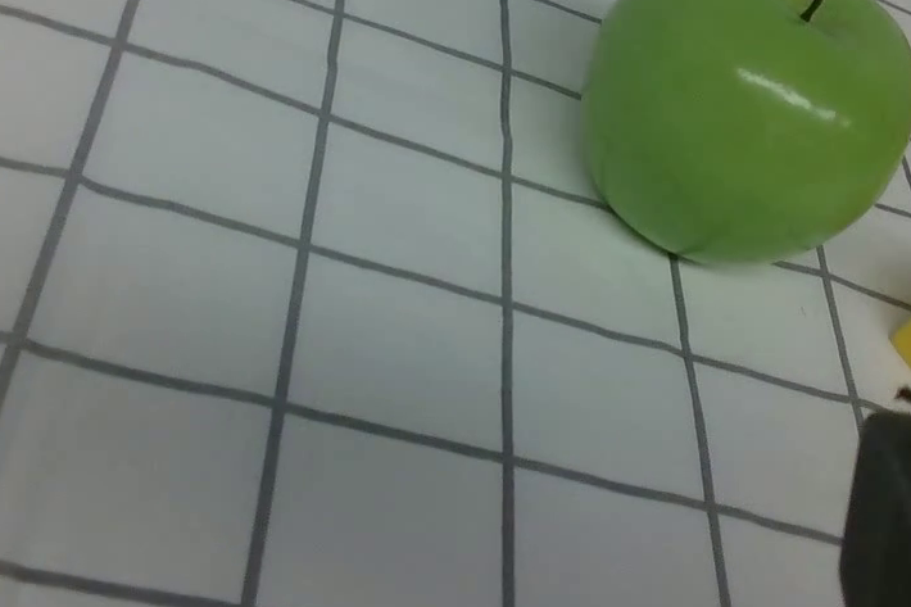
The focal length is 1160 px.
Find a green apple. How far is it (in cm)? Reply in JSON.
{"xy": [753, 67], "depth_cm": 25.2}
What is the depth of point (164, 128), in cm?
25.5
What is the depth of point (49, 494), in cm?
19.6
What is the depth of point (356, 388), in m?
0.233
